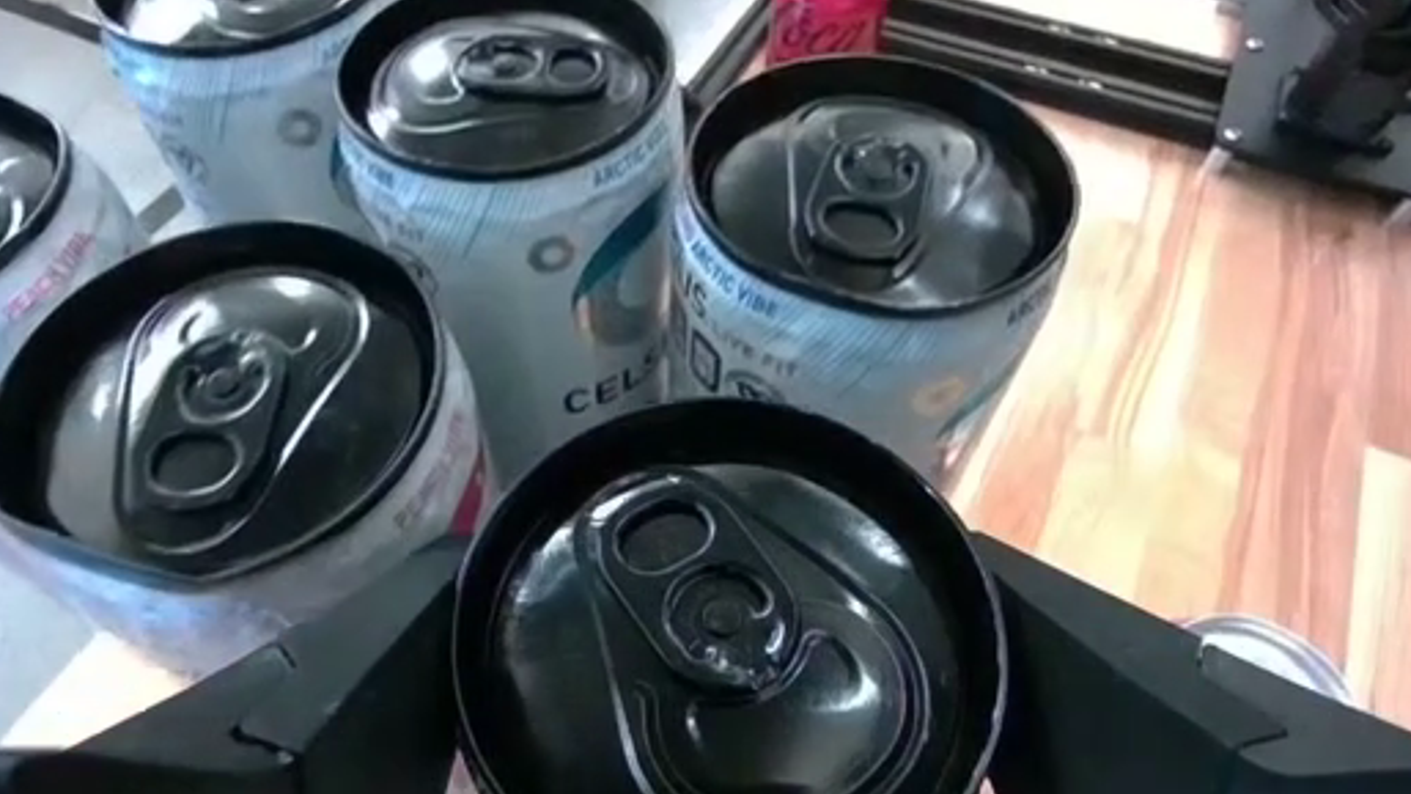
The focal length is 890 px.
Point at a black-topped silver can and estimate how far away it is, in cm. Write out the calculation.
Position in the image: (234, 432)
Edges: (28, 543), (438, 319)
Size in pixels = sqrt((438 - 28)**2 + (543 - 319)**2) = 467 px
True size ~ 5.1 cm
Distance from the camera = focal length * true size / size in pixels = 890 * 5.1 / 467 = 9.7 cm
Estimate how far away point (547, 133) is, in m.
0.135
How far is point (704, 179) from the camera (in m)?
0.127
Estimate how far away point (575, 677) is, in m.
0.088
